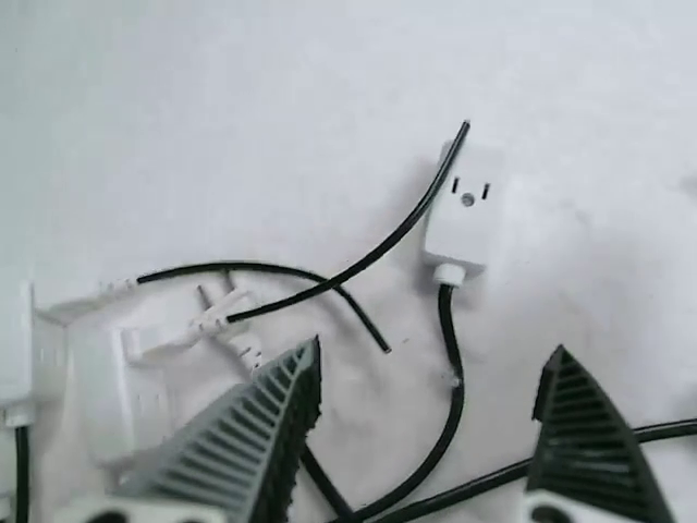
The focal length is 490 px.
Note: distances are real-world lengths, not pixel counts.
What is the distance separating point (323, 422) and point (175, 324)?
0.077 m

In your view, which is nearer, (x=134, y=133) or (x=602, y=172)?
(x=602, y=172)

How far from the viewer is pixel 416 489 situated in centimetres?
18.6

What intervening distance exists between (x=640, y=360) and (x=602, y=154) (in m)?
0.086

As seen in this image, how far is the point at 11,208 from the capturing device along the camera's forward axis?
24.3 cm

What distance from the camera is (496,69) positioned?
0.226 meters

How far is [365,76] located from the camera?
9.21 inches

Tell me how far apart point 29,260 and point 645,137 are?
28.2cm

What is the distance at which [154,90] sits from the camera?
0.814 feet

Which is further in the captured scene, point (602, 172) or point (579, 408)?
point (602, 172)

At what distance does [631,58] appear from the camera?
0.716 ft

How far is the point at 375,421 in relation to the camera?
0.637 feet

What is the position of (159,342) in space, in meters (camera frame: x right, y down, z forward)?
(-0.082, 0.035, 0.213)

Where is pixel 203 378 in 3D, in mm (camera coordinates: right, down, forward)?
(-62, 50, 208)

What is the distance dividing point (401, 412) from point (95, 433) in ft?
0.383

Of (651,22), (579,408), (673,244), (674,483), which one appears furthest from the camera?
(651,22)

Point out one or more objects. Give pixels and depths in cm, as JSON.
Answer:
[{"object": "white outlet socket", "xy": [467, 208], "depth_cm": 19.1}, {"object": "small white two-prong plug", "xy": [230, 306], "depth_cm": 20.3}]

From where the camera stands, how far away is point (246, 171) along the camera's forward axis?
0.230 m
